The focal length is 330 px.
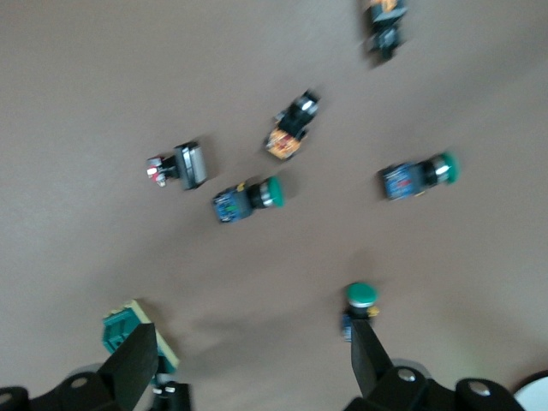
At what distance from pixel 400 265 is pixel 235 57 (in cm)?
32.9

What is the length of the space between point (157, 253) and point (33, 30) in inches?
11.05

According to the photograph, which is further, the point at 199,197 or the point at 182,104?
the point at 199,197

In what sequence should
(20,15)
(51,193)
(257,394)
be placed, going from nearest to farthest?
(20,15)
(51,193)
(257,394)

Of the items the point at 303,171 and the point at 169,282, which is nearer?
the point at 303,171

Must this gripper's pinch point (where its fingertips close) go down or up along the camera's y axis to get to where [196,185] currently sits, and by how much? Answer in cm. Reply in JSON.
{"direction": "up", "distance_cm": 8.4}

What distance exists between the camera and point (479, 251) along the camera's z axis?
1.427 feet

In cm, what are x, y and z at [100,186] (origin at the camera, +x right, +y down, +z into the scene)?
(-21.5, -2.5, 40.4)

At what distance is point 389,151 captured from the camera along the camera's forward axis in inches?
15.40

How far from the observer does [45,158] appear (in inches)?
15.46

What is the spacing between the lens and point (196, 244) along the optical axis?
429 millimetres

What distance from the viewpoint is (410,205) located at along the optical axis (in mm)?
414

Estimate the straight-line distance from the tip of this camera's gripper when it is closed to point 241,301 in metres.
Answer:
0.304

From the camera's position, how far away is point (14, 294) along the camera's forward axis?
452 mm

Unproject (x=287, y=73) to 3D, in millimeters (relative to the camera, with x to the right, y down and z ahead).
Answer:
(12, -147, 363)

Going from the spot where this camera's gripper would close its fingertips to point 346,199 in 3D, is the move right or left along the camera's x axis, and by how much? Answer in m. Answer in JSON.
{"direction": "right", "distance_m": 0.098}

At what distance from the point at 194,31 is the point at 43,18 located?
0.159 m

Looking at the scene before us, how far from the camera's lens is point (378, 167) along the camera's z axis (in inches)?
15.64

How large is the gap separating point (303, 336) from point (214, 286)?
150 millimetres

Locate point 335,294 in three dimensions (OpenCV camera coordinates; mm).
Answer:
(81, 121, 455)

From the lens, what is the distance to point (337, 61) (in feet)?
1.178

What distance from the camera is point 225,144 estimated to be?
1.273 ft

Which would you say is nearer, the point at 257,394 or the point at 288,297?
the point at 288,297

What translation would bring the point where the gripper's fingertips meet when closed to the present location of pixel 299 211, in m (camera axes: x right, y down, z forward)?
(0.040, -0.053, 0.252)

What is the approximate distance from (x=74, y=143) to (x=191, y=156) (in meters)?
0.147

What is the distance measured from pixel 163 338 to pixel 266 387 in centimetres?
17.5

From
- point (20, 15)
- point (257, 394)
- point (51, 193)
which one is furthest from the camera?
point (257, 394)
